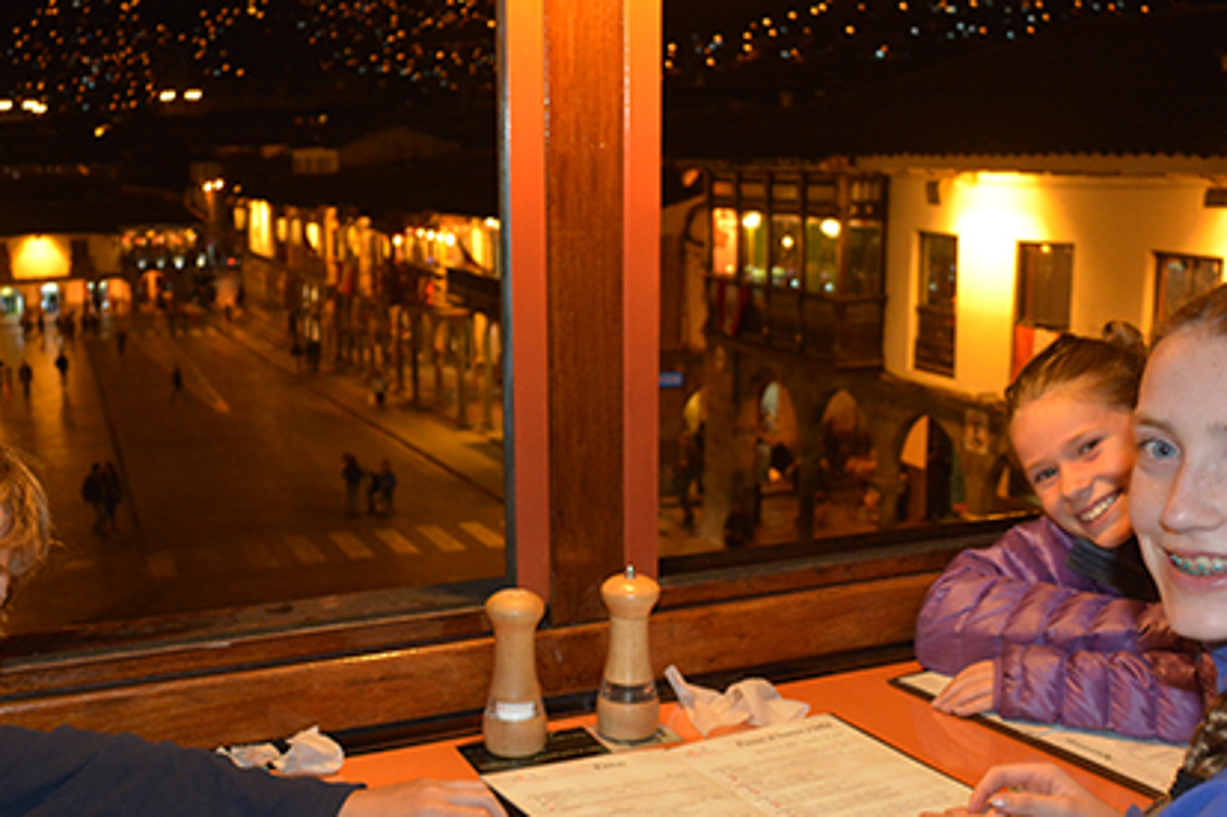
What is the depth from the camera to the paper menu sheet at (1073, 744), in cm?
166.5
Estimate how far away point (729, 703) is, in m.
1.755
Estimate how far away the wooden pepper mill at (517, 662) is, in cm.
161.3
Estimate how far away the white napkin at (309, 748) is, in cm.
162.9
